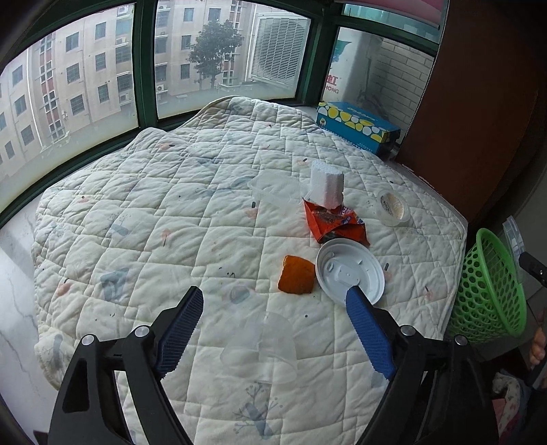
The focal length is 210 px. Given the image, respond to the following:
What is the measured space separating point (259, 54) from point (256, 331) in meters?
0.764

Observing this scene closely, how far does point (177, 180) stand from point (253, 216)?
0.157m

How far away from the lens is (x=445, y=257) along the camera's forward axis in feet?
0.978

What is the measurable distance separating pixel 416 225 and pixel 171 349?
43.0 cm

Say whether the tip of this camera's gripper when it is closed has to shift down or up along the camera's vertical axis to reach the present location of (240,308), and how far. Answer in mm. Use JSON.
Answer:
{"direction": "down", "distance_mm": 46}

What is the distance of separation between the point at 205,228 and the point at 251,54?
61.4cm

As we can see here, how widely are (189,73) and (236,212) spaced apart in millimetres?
474

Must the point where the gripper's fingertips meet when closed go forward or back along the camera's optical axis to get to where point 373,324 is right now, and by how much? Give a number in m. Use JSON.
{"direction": "back", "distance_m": 0.055}

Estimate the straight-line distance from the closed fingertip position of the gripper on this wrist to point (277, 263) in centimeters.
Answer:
12.5

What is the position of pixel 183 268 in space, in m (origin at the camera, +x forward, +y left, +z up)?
(0.233, 0.106, -0.042)

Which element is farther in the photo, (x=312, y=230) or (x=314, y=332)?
(x=312, y=230)

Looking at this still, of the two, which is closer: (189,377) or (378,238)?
(189,377)

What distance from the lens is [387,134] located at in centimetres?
45.4

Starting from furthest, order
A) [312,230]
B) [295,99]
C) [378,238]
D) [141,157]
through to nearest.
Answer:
[295,99], [141,157], [378,238], [312,230]

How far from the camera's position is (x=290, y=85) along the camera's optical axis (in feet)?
2.289

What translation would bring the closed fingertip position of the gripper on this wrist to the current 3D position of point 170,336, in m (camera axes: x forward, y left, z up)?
(-0.061, 0.041, -0.007)

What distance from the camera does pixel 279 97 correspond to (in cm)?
71.4

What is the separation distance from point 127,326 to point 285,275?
0.622 ft

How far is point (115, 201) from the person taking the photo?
11.13 inches

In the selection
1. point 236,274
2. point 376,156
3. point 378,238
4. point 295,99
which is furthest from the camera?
point 295,99

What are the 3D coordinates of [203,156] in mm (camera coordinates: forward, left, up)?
(388, 140, 153)

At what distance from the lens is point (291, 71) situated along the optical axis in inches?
25.18

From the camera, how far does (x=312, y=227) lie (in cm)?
27.7

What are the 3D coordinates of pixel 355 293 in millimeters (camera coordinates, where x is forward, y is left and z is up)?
(100, -43, -31)

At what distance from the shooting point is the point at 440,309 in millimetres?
230

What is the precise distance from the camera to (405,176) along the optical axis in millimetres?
484
